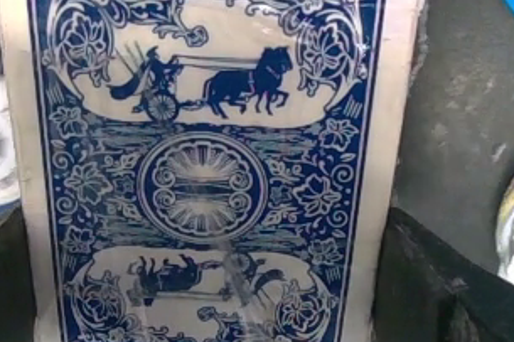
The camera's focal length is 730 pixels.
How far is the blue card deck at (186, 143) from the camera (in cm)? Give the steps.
True span ~ 6.3 cm
Opposite edges: (16, 137), (395, 151)
Apparent span = sqrt((395 - 16)**2 + (151 - 137)**2) = 379 px
Depth = focal length * true span / apparent span = 730 * 6.3 / 379 = 12.1 cm
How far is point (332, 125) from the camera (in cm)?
12.0
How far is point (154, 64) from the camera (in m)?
0.12
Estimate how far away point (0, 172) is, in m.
0.17
